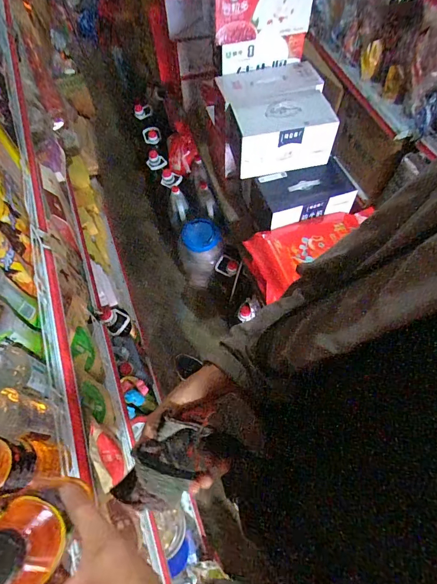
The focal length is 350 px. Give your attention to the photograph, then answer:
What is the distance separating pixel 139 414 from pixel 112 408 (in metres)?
0.262

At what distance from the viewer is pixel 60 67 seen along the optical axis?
1.907 meters

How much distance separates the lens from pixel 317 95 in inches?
40.51

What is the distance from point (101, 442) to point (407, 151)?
4.920ft

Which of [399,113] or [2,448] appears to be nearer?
[2,448]

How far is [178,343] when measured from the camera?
157.1 cm

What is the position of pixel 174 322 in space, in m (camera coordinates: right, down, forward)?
(-0.206, 0.141, 1.605)

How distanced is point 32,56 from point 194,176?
84.9 centimetres

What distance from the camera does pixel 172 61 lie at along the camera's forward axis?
4.902 ft

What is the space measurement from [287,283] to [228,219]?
0.449 m

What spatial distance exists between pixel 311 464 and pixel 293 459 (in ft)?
0.066

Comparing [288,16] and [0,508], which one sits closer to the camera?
[0,508]

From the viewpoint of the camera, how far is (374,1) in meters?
1.305

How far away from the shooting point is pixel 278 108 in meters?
0.982

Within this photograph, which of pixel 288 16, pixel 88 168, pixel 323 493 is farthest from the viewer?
pixel 88 168

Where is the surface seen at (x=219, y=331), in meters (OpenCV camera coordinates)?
(0.007, 0.187, 1.654)

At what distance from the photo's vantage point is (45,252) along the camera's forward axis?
0.719m

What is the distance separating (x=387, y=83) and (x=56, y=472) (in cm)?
181.8

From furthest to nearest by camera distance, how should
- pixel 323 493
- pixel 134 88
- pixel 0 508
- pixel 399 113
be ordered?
pixel 134 88, pixel 399 113, pixel 323 493, pixel 0 508

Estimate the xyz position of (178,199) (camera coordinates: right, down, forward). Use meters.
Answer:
(-0.192, -0.439, 1.646)

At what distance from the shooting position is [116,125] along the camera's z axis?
2.103 metres

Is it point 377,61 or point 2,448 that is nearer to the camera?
point 2,448

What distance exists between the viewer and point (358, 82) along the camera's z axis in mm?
1565
